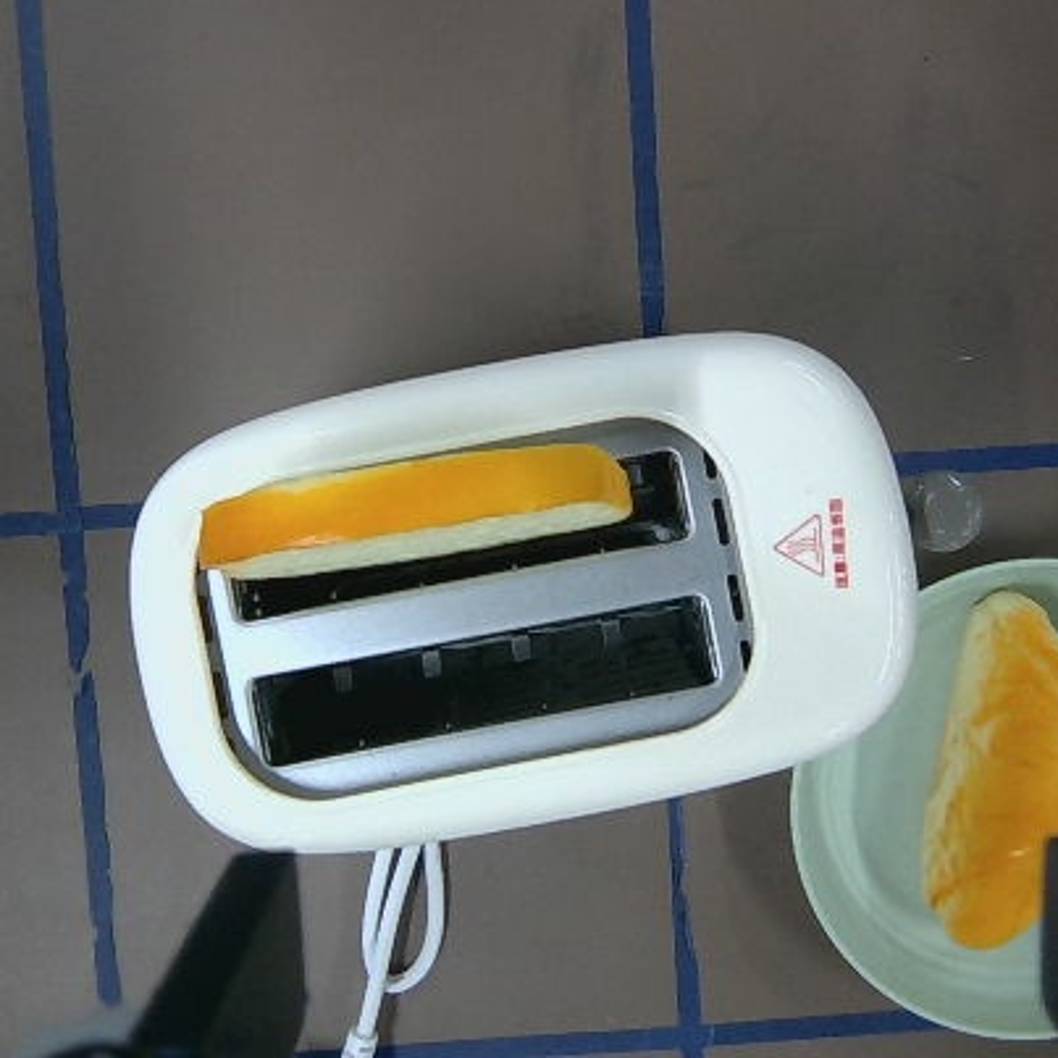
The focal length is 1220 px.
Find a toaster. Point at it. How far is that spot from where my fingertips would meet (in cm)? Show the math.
Where the fingertips would meet: pixel (662, 867), depth ≈ 16.0 cm
Toaster: pixel (699, 644), depth ≈ 35.0 cm
Ahead = object depth - fingertip depth = 35.0 - 16.0 = 19.0 cm
Right of the fingertips ≈ 2.5 cm
Down from the fingertips ≈ 0.4 cm
Straight-line distance = √(ahead² + right² + down²) = √(19.0² + 2.5² + 0.4²) = 19.2 cm
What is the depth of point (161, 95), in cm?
49.1
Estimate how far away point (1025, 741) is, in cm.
46.8
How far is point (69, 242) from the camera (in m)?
0.494
